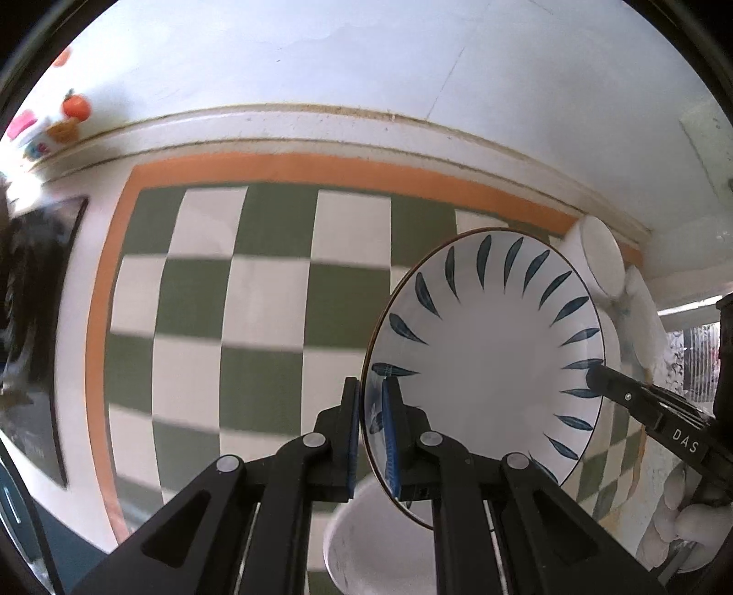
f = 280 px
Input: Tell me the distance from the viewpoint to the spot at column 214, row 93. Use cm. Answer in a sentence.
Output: The spot at column 214, row 93 appears at a camera distance of 19.9 centimetres.
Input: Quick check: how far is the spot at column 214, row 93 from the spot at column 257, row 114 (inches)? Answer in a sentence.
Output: The spot at column 214, row 93 and the spot at column 257, row 114 sit about 2.4 inches from each other.
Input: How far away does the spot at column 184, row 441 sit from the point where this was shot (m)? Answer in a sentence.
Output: The distance between the lens and the spot at column 184, row 441 is 0.204 metres.
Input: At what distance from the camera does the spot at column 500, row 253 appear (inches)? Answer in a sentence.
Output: The estimated depth of the spot at column 500, row 253 from the camera is 5.8 inches.
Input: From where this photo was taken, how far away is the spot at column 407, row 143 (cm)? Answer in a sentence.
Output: The spot at column 407, row 143 appears at a camera distance of 28.6 centimetres.
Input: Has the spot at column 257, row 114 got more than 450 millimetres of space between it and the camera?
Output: no
